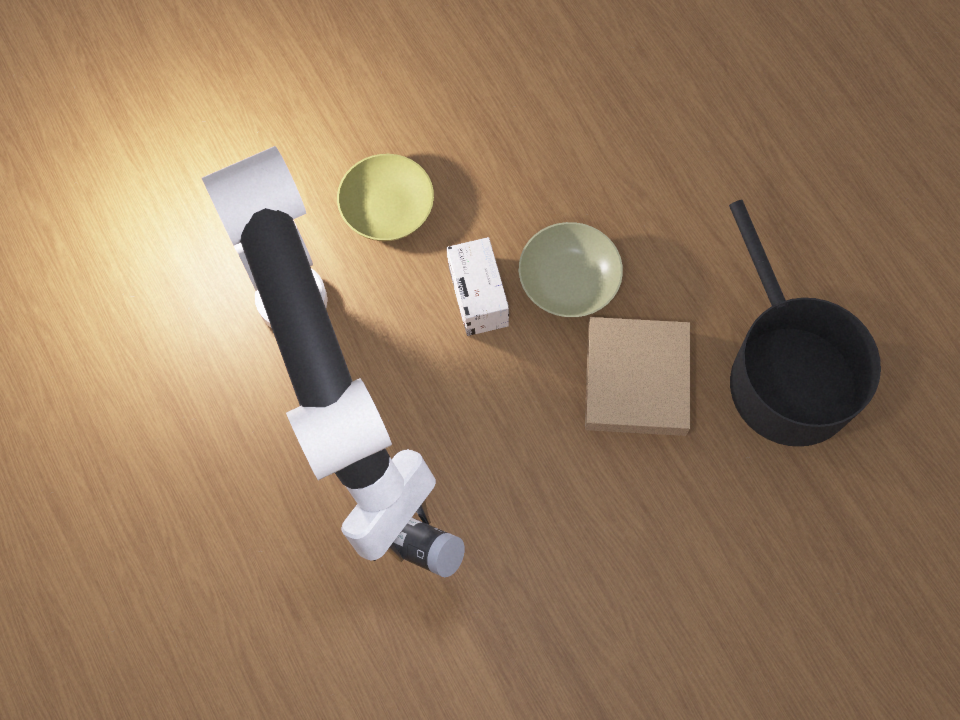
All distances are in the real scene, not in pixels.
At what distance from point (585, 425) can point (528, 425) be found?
8.8 cm

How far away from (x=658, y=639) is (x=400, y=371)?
559 millimetres

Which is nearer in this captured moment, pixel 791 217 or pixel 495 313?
pixel 495 313

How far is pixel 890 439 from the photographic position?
5.905 feet

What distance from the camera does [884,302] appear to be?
1.876 meters

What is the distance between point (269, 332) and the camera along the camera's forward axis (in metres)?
1.871

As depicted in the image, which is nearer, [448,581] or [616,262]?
[448,581]

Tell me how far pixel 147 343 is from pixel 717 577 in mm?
946

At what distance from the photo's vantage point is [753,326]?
174.3 centimetres

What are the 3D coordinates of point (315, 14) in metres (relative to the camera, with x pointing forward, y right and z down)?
(2.073, -0.288, -0.605)

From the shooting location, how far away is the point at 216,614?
5.650ft

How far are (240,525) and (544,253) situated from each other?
0.635m

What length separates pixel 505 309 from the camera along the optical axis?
1800 millimetres

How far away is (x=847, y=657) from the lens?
169.1cm

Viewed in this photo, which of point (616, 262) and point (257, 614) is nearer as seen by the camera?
point (257, 614)

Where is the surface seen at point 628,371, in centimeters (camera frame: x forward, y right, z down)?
(180.0, 22.6, 1.7)

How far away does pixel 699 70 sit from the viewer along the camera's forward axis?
2.026m
